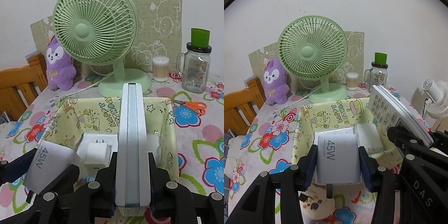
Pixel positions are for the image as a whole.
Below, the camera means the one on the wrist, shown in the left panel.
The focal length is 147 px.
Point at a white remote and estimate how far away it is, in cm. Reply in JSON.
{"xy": [132, 137], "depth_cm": 10.2}
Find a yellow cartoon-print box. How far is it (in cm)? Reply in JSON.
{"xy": [169, 109], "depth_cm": 21.8}
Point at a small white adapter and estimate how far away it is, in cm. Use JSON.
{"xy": [97, 154], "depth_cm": 24.7}
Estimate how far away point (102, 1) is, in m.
0.207
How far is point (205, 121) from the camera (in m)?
0.321
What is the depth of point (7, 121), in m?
0.732
